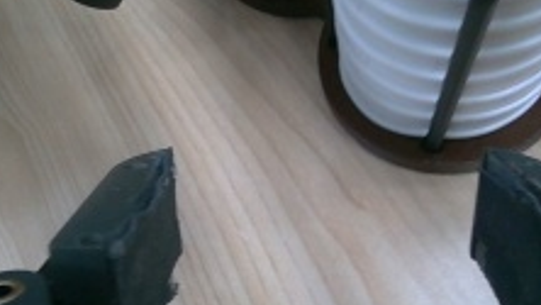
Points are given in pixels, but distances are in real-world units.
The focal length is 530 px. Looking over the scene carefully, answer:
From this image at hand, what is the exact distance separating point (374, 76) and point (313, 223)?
2.58 inches

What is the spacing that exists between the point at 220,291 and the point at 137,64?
12.3cm

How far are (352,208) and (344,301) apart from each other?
0.123 ft

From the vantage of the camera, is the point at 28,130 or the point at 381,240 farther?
the point at 28,130

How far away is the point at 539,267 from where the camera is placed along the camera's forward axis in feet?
0.256

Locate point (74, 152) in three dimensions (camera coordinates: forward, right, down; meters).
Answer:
(0.254, -0.093, 0.000)

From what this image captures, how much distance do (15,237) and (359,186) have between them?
0.513 ft

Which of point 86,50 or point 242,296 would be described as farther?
point 86,50

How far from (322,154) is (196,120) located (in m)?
0.062

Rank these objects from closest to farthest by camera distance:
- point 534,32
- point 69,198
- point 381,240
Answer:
1. point 534,32
2. point 381,240
3. point 69,198

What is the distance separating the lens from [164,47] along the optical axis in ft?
0.883

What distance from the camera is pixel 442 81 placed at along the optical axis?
0.532 feet

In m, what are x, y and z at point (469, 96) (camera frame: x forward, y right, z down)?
(0.177, 0.067, -0.019)

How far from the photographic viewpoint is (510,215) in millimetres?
85

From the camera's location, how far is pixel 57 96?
0.886 ft

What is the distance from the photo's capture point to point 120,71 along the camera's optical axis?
268 millimetres

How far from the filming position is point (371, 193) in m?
0.217

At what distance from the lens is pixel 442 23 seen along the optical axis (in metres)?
0.144

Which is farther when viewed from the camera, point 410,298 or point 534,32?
point 410,298

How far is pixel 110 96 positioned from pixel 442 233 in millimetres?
168

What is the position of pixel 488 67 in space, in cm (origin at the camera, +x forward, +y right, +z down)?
(16.1, 6.7, -2.6)

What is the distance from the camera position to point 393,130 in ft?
0.701

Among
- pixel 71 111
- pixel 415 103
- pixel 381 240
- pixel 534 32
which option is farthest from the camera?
pixel 71 111
